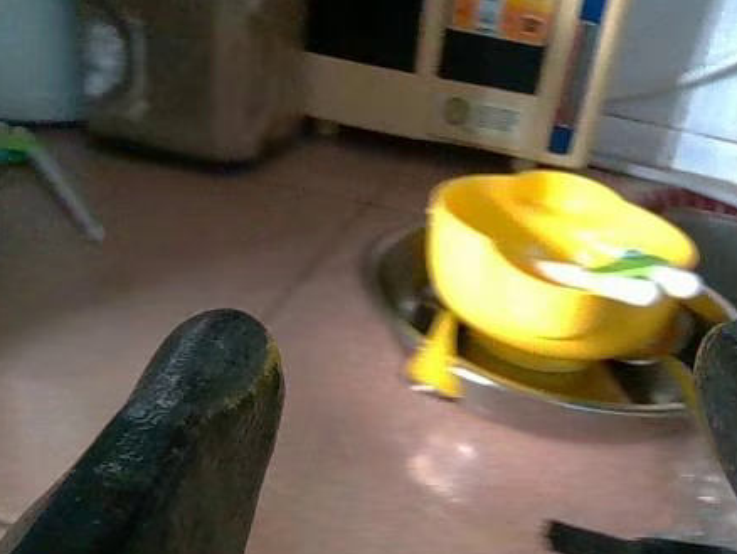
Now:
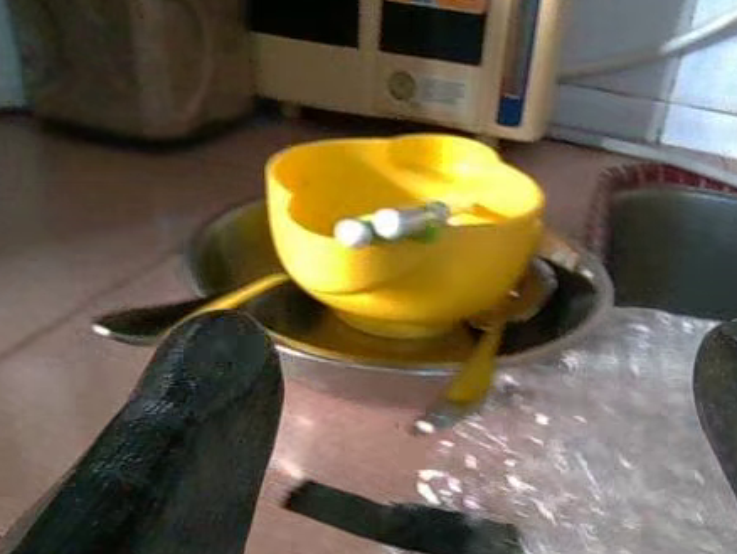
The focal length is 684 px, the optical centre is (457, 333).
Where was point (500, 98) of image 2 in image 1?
[553, 127]
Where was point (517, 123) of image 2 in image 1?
[565, 151]
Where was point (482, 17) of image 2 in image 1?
[541, 49]
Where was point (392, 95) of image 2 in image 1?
[445, 119]
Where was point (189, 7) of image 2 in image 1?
[266, 29]
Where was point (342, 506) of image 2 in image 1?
[593, 543]
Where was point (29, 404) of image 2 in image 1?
hidden
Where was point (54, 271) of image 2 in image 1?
[192, 307]
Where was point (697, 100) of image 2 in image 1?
[706, 129]
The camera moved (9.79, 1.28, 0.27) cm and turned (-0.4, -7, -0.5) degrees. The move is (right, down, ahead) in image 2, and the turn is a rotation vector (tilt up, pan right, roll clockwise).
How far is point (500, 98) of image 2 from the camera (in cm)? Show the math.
Match in image 1: (553, 127)
Lens distortion: small
Without the rotation = (553, 127) rotated by (0.4, 7, 0.5) degrees = (642, 118)
Parallax in x = 642 − 500 = 142 px
Pixels from centre = 642 − 457 = 185 px
Depth = (focal length × move right − pixels from centre × move ahead) / parallax = (684 × 9.79 − 185 × 0.27) / 142 = (6696.36 − 49.95) / 142 = 6646.41 / 142 = 46.8 cm
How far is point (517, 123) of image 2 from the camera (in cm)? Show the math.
Match in image 1: (565, 151)
Lens distortion: small
Without the rotation = (565, 151) rotated by (0.4, 7, 0.5) degrees = (655, 142)
Parallax in x = 655 − 517 = 138 px
Pixels from centre = 655 − 457 = 198 px
Depth = (focal length × move right − pixels from centre × move ahead) / parallax = (684 × 9.79 − 198 × 0.27) / 138 = (6696.36 − 53.46) / 138 = 6642.9 / 138 = 48.1 cm
